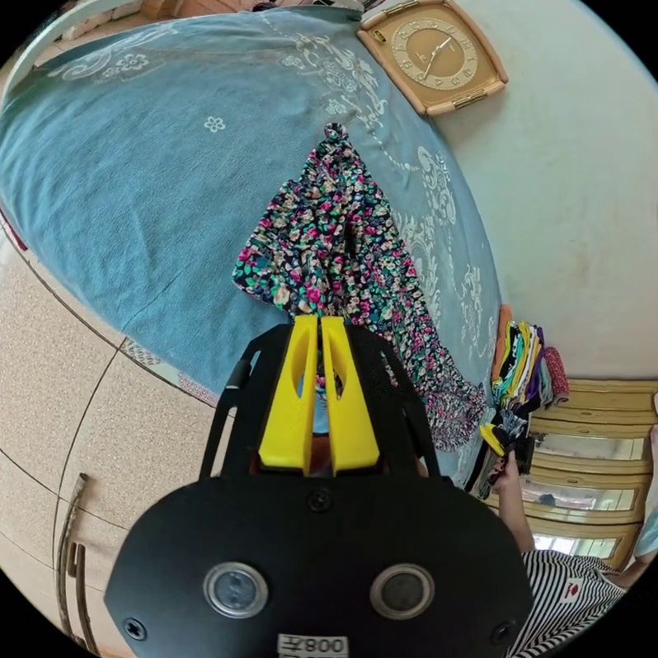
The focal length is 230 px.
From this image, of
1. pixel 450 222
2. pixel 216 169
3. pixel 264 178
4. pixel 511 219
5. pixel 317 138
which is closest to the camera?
pixel 216 169

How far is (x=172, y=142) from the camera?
15.0 cm

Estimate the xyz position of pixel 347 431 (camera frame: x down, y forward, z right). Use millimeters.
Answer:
(33, 70, 6)

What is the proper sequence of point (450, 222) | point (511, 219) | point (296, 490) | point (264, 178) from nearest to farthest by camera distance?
point (296, 490), point (264, 178), point (450, 222), point (511, 219)

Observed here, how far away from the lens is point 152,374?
60.1 cm

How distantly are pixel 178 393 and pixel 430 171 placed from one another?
3.404ft

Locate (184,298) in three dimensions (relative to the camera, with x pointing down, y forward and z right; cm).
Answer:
(-2.7, 18.1, -12.8)

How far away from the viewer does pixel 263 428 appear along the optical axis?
0.068 metres

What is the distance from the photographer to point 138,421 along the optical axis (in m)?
0.562

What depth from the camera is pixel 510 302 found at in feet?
3.862

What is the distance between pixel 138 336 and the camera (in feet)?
0.556

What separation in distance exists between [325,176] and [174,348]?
0.265 m

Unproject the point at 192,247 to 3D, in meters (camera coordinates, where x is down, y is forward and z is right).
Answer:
(-0.074, 0.180, -0.123)

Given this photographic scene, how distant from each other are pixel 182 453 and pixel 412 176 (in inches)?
43.31

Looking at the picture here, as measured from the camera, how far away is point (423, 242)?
472mm

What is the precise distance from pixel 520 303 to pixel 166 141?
1.670 meters

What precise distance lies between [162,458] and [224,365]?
0.748 meters

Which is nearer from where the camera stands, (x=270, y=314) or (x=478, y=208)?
(x=270, y=314)

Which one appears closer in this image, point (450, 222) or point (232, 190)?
point (232, 190)

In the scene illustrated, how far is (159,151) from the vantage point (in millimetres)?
144

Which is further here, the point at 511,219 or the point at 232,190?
the point at 511,219

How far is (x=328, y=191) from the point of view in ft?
0.856

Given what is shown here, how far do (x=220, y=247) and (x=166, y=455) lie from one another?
81.7 centimetres
